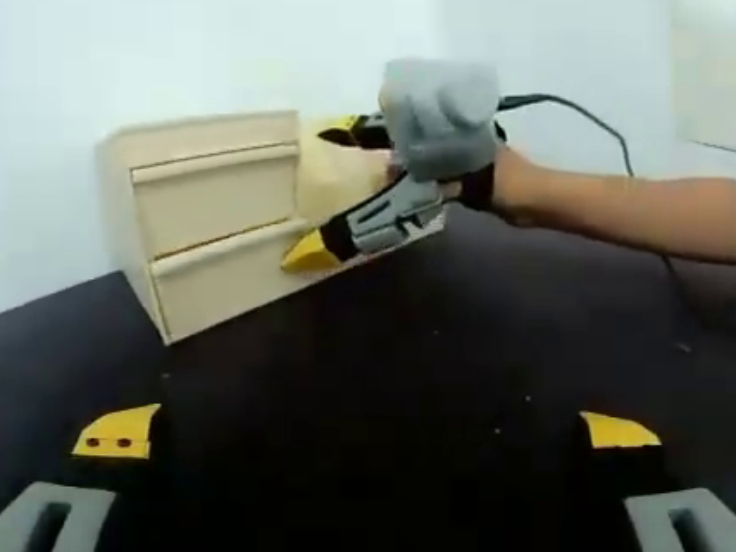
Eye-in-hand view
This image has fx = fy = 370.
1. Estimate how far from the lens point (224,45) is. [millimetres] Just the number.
369
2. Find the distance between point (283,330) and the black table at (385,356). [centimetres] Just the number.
7.6
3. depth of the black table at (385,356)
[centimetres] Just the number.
22.0
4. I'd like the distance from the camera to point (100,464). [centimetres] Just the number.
6.8
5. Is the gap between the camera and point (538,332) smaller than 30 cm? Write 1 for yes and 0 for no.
1
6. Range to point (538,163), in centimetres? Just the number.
68.1
